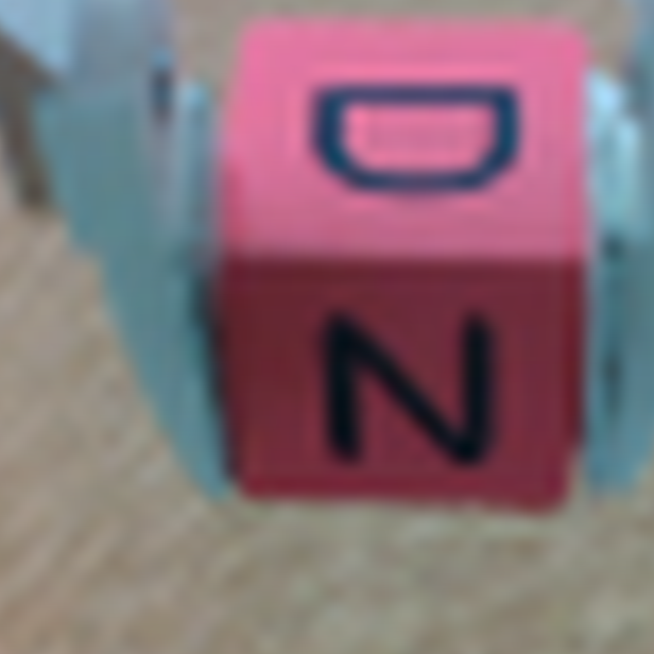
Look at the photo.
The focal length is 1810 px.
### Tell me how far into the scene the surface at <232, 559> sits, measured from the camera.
28.3 centimeters

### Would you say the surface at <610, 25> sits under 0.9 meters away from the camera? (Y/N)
Y

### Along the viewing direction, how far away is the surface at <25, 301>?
34.3 centimeters

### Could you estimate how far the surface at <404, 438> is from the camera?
18.2 centimeters

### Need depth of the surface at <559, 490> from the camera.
18.6 centimeters

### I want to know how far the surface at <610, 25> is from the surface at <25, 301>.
15.7 centimeters

